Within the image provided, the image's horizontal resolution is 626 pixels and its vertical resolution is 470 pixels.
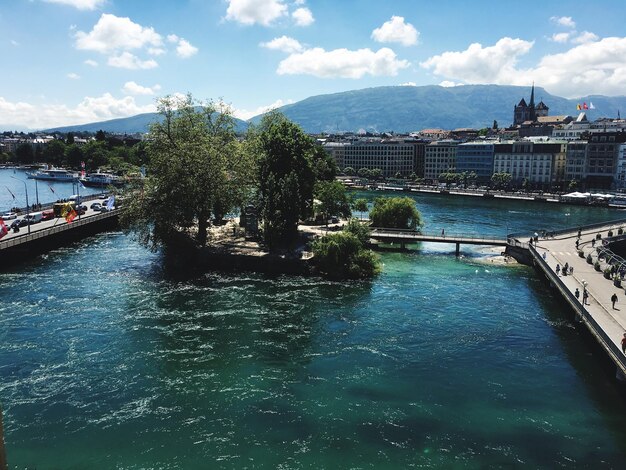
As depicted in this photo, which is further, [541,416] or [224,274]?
[224,274]

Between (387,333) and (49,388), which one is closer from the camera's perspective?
(49,388)

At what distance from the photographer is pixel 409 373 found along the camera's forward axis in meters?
38.6

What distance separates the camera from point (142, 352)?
4106 centimetres

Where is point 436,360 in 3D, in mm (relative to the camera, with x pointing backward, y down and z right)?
(-41000, 9543, 9391)

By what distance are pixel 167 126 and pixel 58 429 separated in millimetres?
52418

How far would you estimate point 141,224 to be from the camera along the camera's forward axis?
6725 centimetres

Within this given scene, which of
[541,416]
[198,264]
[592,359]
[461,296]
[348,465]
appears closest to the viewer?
[348,465]

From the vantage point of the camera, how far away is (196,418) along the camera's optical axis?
3225 centimetres

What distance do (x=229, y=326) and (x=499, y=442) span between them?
24.7 m

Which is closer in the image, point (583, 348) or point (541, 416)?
point (541, 416)

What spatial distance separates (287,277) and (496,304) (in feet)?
78.0

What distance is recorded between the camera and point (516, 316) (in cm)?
5228

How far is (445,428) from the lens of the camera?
3164 centimetres

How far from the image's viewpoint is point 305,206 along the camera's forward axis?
75.8 meters

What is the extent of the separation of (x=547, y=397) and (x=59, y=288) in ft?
158

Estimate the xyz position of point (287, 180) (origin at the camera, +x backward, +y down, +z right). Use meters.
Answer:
(-70.88, -7.16, -3.35)

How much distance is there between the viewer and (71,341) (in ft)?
141

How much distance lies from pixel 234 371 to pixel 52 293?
90.0ft

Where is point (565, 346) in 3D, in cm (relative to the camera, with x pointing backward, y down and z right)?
(-4525, 936, 2119)

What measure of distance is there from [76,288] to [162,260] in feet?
49.6

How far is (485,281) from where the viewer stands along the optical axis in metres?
64.7

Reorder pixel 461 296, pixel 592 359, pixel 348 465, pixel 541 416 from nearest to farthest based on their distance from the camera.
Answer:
pixel 348 465 < pixel 541 416 < pixel 592 359 < pixel 461 296
